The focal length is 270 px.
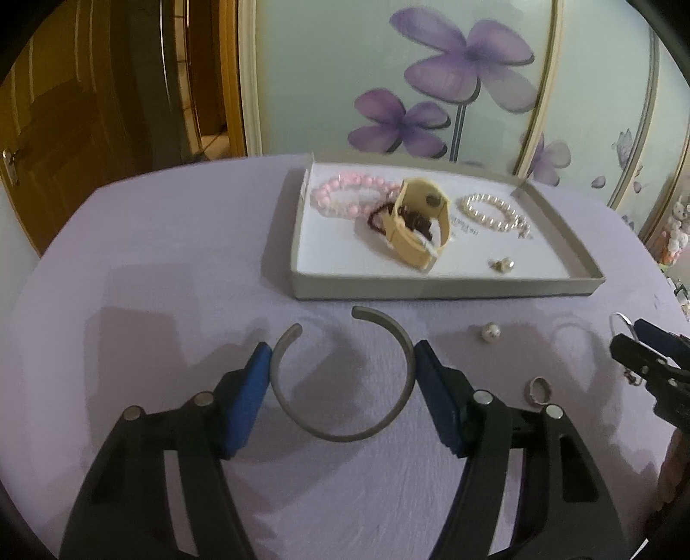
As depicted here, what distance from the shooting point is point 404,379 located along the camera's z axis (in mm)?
139

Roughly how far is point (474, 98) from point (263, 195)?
0.65m

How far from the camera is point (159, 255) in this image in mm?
195

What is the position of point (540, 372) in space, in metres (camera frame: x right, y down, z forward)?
(0.137, 0.064, 0.139)

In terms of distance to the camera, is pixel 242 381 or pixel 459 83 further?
pixel 459 83

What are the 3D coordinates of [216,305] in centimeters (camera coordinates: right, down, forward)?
(-8.7, 1.7, 16.5)

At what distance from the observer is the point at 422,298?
0.18 meters

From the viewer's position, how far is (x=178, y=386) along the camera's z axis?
0.12 meters

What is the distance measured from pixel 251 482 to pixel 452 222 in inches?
10.29

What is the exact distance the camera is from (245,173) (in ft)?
0.96

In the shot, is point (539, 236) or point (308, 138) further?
point (308, 138)

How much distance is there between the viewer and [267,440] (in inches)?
4.43

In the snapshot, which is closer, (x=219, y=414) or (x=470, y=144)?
(x=219, y=414)

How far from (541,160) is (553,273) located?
79.6 centimetres

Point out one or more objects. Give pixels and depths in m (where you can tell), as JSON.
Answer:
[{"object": "pearl bracelet", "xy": [492, 213]}, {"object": "silver ring", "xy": [539, 390]}, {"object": "pink bead bracelet", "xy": [345, 190]}, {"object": "grey open cuff bracelet", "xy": [345, 427]}, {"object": "grey tray", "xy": [431, 287], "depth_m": 0.163}, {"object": "loose pearl earring", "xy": [490, 332], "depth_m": 0.152}]

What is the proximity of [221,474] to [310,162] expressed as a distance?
280 mm

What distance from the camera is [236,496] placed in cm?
9.0

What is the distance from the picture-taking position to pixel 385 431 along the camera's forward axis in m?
0.12
